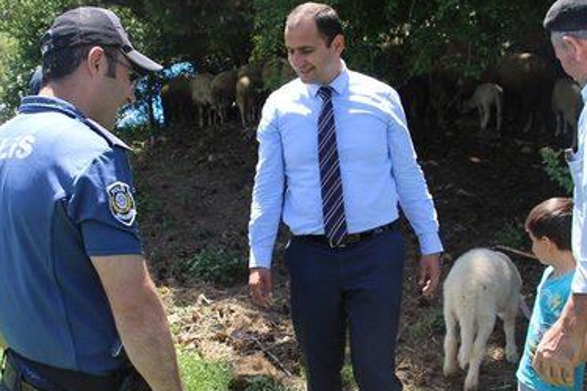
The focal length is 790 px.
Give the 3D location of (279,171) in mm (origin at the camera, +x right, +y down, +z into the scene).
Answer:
(-69, -118, 3839)

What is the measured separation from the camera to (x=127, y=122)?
16024mm

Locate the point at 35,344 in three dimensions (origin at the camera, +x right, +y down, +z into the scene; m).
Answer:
(-0.79, 0.46, 2.39)

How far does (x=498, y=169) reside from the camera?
1031 cm

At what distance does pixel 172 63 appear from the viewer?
48.5 ft

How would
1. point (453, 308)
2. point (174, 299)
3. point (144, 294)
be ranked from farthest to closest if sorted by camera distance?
point (174, 299) > point (453, 308) > point (144, 294)

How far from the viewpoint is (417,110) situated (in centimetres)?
1222

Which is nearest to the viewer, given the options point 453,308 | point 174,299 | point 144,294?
point 144,294

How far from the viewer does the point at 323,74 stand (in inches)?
145

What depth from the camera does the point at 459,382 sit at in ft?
17.9

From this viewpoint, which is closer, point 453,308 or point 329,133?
point 329,133

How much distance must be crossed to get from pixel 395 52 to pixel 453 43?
0.71 meters

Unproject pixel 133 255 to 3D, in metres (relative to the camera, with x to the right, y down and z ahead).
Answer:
(-0.45, 0.17, 2.23)

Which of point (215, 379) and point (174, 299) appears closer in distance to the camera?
point (215, 379)

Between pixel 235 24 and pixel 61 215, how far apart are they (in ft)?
29.6

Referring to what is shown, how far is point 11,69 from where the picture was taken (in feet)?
61.7

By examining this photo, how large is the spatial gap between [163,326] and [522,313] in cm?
421

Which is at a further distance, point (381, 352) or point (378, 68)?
point (378, 68)

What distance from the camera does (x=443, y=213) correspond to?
8.89 m

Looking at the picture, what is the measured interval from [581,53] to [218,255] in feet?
18.6

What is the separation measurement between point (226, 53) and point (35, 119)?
490 inches

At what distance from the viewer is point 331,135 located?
12.0 feet

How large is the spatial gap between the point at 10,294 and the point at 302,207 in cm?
163
